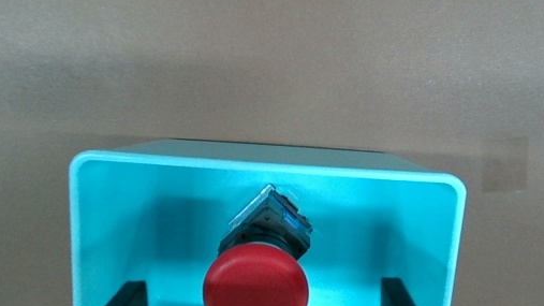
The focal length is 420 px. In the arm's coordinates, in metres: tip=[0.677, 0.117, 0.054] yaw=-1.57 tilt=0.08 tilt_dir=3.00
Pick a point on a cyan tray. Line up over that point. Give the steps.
Cyan tray: pixel (267, 166)
Going straight down, the gripper lands at: (265, 290)
Offset right in the picture ≈ 0.001 m
Offset up in the picture ≈ 0.047 m
Picture right, in the arm's axes = (cos(yaw), sin(yaw)) = (cos(-1.57), sin(-1.57)) = (0.001, -1.000)
Picture up, in the arm's axes = (-sin(yaw), cos(yaw)) = (1.000, 0.001)
Move = offset right · picture right + offset up · picture up = 0.001 · (0.001, -1.000) + 0.047 · (1.000, 0.001) = (0.047, -0.001) m
Goal = tip + move = (0.677, 0.117) + (0.047, -0.001) = (0.724, 0.116) m
Length of the move = √(0.047² + (-0.001)²) = 0.047 m
Lined up to begin with (within 0.02 m)? 0.047 ≥ 0.02, so no
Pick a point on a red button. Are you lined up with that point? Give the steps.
Red button: pixel (254, 291)
Going straight down, the gripper lands at: (265, 290)
Offset right in the picture ≈ -0.004 m
Offset up in the picture ≈ 0.005 m
Picture right, in the arm's axes = (cos(yaw), sin(yaw)) = (cos(-1.57), sin(-1.57)) = (0.001, -1.000)
Picture up, in the arm's axes = (-sin(yaw), cos(yaw)) = (1.000, 0.001)
Move = offset right · picture right + offset up · picture up = -0.004 · (0.001, -1.000) + 0.005 · (1.000, 0.001) = (0.005, 0.004) m
Goal = tip + move = (0.677, 0.117) + (0.005, 0.004) = (0.682, 0.121) m
Length of the move = √(0.005² + 0.004²) = 0.006 m
Lined up (within 0.02 m)? 0.006 < 0.02, so yes
